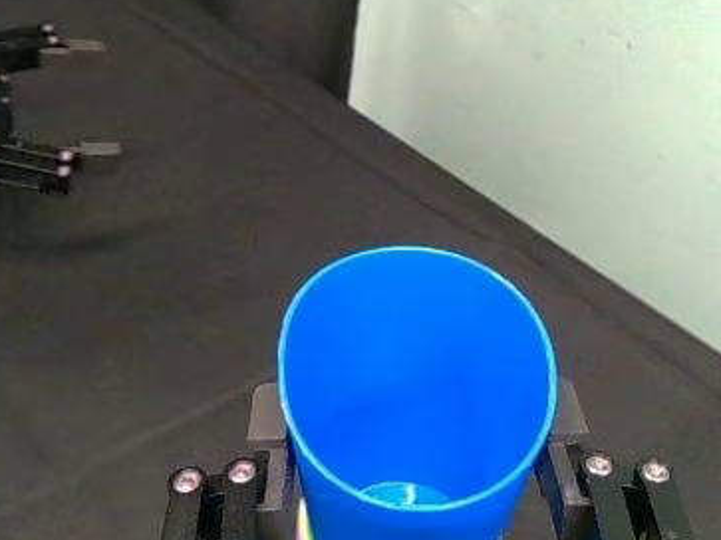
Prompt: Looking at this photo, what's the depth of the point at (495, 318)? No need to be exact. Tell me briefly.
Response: 7 inches.

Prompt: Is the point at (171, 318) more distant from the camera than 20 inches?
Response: No

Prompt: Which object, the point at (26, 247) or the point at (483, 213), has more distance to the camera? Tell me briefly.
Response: The point at (483, 213) is more distant.

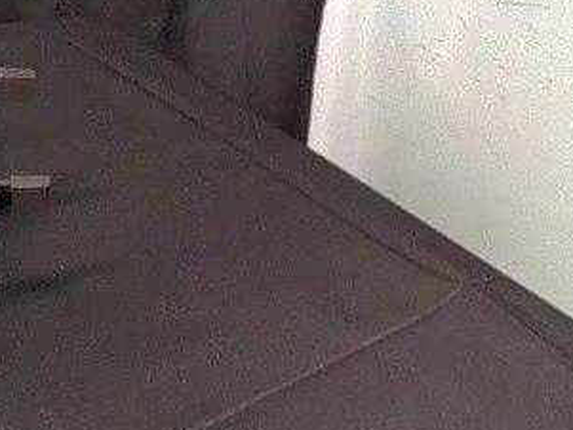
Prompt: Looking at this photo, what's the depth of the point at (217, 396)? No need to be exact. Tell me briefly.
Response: 15 inches.

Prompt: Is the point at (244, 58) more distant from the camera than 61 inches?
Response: No

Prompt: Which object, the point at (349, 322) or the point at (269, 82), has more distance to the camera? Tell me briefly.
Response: The point at (269, 82) is more distant.

